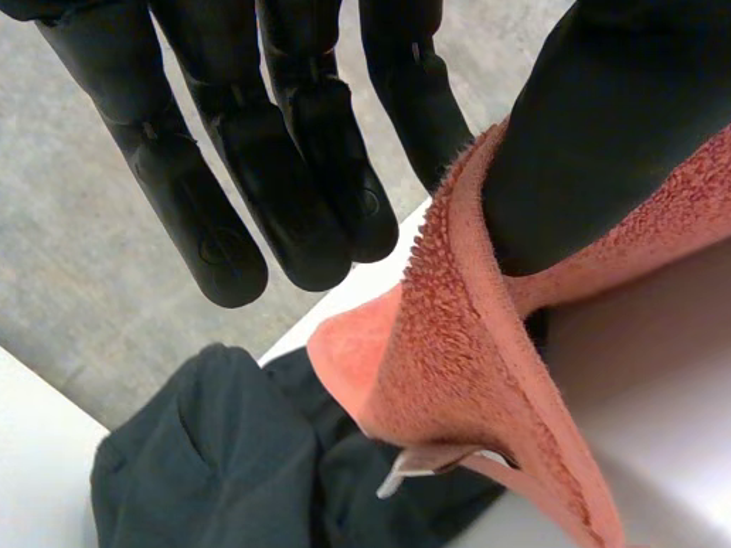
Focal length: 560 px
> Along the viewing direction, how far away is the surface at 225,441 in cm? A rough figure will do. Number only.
36
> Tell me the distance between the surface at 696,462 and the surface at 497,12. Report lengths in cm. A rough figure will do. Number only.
63
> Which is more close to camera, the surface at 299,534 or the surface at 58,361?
surface at 299,534
